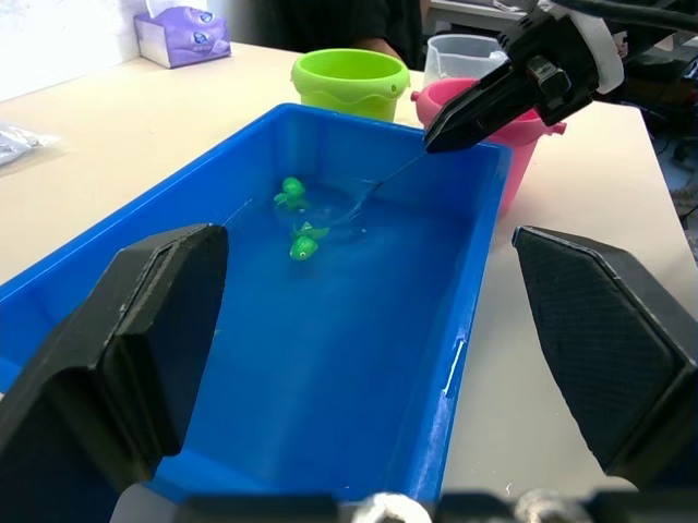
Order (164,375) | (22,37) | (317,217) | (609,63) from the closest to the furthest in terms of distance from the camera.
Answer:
(164,375)
(609,63)
(317,217)
(22,37)

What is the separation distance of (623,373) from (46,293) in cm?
21.8

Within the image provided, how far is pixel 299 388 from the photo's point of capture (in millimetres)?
215

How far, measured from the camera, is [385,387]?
21.8 centimetres

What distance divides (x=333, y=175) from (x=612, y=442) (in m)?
0.317

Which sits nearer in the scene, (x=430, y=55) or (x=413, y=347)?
(x=413, y=347)

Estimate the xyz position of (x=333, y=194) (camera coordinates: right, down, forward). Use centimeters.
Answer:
(-1.3, -5.4, 36.3)

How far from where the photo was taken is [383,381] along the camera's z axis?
22.1cm

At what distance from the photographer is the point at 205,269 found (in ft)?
0.264

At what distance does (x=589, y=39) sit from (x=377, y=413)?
222 mm

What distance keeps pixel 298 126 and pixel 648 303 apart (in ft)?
1.057

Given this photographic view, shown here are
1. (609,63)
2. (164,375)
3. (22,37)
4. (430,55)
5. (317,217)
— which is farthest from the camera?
(22,37)

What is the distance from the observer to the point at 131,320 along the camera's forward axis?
58mm

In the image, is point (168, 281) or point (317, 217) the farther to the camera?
point (317, 217)

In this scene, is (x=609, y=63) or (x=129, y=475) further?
(x=609, y=63)

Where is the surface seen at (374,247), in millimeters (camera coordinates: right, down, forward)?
(19, -7, 308)

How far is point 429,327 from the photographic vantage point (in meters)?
0.251

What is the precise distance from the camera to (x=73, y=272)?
0.657ft

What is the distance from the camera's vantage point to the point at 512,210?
0.377 m

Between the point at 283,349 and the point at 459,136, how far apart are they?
17.1cm

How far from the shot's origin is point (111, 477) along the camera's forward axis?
0.201 ft

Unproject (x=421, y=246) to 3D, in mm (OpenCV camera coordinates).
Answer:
(52, -8, 309)

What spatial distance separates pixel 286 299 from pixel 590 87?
0.703ft
